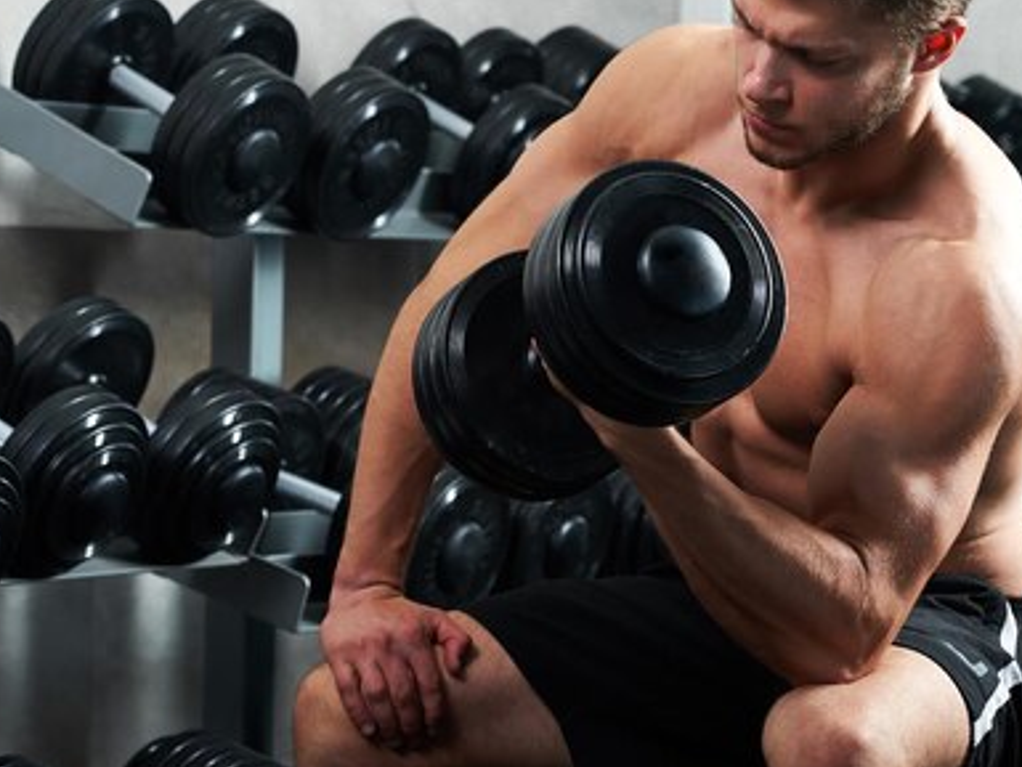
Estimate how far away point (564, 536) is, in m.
3.03
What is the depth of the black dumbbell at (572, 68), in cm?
357.7
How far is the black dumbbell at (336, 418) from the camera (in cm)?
310.5
